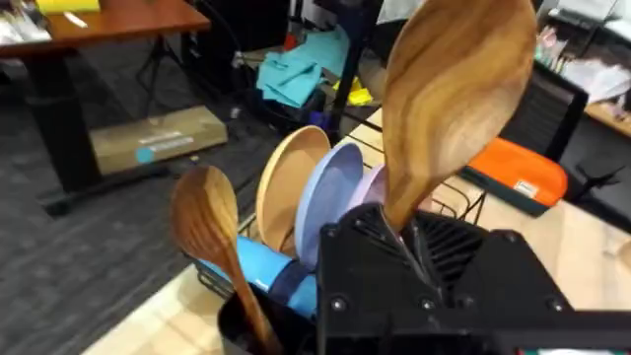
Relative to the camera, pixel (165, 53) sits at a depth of 2.05 m.
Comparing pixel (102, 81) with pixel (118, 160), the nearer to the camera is pixel (118, 160).
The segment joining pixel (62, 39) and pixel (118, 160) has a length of 0.73 m.
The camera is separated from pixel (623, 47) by 1.65 m.
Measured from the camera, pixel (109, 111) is 2.05 m away.
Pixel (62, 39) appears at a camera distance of 1.05 m.
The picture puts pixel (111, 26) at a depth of 1.17 m.
